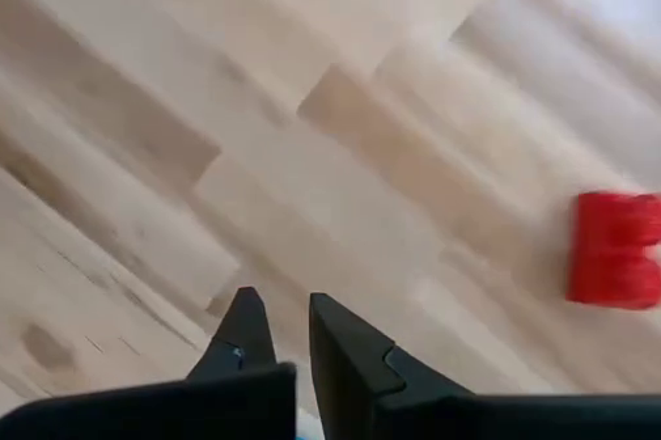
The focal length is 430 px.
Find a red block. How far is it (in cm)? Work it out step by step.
Pixel: (626, 223)
Endpoints: (618, 306), (629, 196)
Span in the image = √((629 − 618)² + (306 − 196)²) = 111 px
True span ≈ 5.8 cm
Depth = focal length × true span ÷ span in the image = 430 × 5.8 ÷ 111 = 22.5 cm
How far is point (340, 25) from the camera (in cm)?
24.9
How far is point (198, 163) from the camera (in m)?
0.25
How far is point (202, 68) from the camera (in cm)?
24.7
